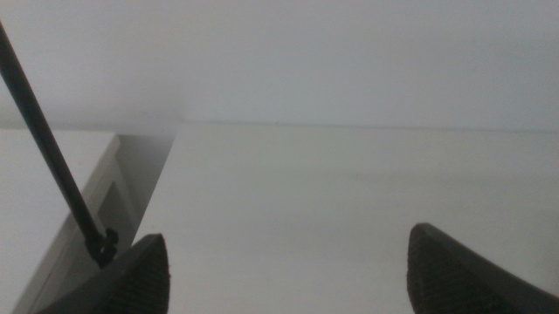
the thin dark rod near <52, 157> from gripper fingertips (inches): 16.0
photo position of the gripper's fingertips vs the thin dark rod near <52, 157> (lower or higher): lower
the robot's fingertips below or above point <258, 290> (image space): above
